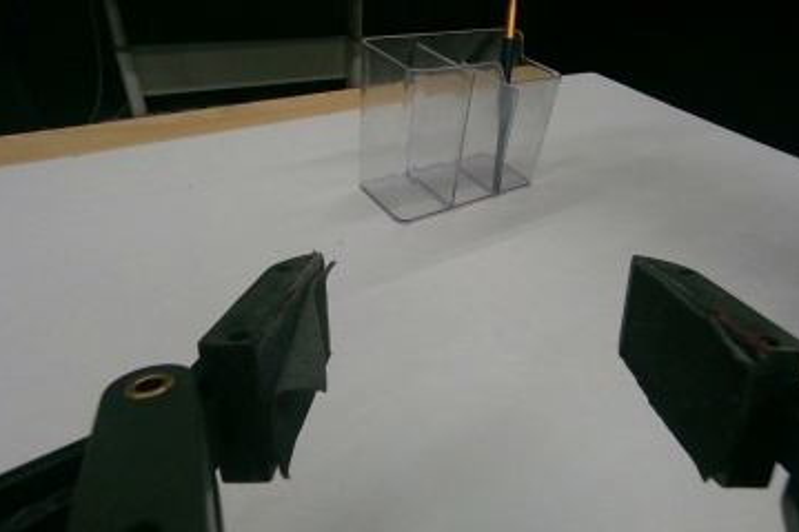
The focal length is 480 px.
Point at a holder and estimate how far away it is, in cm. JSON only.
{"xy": [453, 125], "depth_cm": 29.6}
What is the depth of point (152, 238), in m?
0.282
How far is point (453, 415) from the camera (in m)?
0.213
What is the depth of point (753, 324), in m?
0.071
